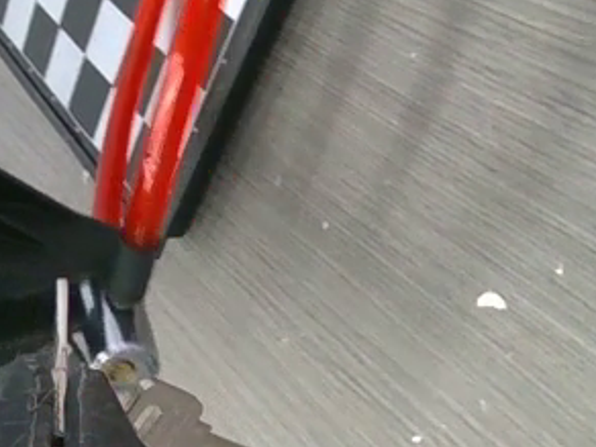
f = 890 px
How far into the scene is the point at x=13, y=421, counting from the camera? Tell me briefly.
About 4.0 inches.
Is the point at x=47, y=378 set back farther from the camera than the point at x=203, y=339?
no
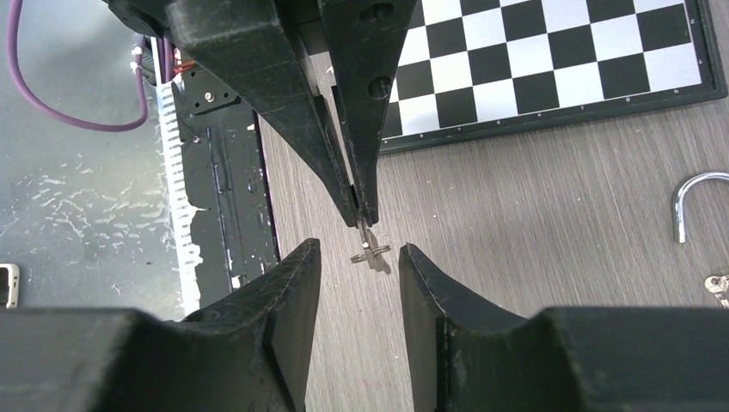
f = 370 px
How far into the scene is the point at x=272, y=78, counting from the camera? Tell me briefly.
About 3.8 inches.
Is the point at x=56, y=214 set back farther from the camera than the point at x=425, y=146?
yes
